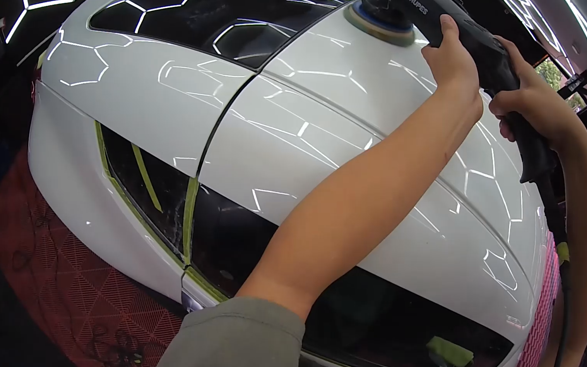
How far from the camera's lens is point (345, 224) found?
6.25 inches

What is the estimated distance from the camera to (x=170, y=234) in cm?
36.2

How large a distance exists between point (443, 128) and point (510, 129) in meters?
0.110

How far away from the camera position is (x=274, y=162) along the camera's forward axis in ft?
1.165

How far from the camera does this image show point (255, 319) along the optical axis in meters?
0.134

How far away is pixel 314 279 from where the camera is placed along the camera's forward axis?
0.160m

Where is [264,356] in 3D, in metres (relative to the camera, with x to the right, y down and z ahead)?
(-0.018, 0.107, 0.118)

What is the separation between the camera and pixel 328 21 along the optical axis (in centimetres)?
60.8

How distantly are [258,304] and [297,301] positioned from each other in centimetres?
2.9

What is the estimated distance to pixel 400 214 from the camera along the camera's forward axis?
0.581 feet

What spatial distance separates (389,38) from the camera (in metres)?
0.320

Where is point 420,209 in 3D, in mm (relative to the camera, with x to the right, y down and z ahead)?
(162, 32, 273)

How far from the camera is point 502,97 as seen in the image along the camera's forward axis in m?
0.154

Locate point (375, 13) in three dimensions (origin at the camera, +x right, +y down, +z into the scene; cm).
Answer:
(13.2, -27.9, 29.8)
